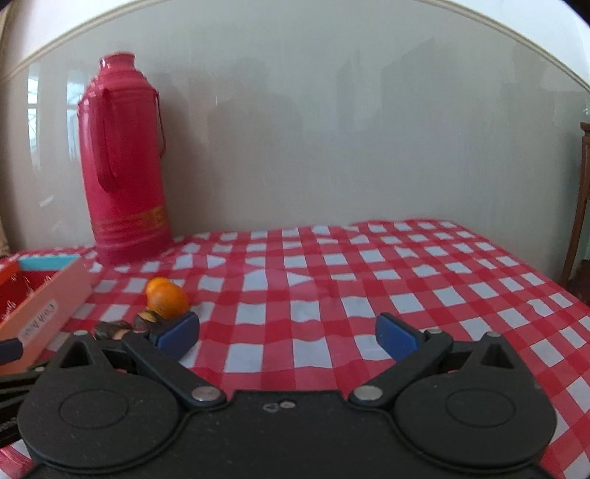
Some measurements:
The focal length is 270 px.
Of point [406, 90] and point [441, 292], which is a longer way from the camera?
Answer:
Point [406, 90]
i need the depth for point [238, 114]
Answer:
18.2 inches
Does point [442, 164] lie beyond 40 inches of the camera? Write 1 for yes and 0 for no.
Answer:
0
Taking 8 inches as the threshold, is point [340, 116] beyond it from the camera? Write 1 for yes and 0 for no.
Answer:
1
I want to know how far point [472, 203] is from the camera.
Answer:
21.1 inches
